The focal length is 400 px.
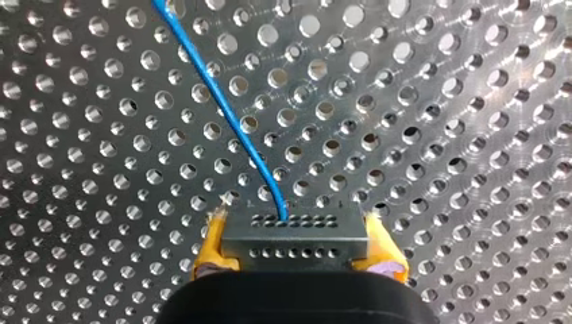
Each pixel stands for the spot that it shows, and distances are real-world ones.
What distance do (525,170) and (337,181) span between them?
3.69 inches

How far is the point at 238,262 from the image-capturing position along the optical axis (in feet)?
0.39

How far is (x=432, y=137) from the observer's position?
0.664 feet

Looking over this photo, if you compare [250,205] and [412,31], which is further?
[250,205]

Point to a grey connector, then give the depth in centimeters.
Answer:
[297, 246], 11.5 centimeters

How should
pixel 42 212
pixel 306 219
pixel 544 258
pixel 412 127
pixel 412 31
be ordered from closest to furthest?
pixel 306 219
pixel 412 31
pixel 412 127
pixel 544 258
pixel 42 212

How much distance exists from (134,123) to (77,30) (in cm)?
5.1

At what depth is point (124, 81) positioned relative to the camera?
0.21 meters

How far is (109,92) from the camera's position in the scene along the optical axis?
212 mm

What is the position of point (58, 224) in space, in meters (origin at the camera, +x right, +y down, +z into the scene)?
(-0.139, 0.031, 0.248)

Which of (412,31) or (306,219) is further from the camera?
(412,31)

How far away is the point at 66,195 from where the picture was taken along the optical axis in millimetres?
239

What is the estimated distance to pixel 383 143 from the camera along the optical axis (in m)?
0.21

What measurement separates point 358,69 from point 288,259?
0.11 meters

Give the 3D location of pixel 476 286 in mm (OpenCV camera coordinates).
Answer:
(109, 65, 235)

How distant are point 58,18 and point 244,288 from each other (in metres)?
0.18

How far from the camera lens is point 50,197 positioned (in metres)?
0.24

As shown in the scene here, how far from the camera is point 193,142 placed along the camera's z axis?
217 millimetres

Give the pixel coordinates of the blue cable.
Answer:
(230,115)
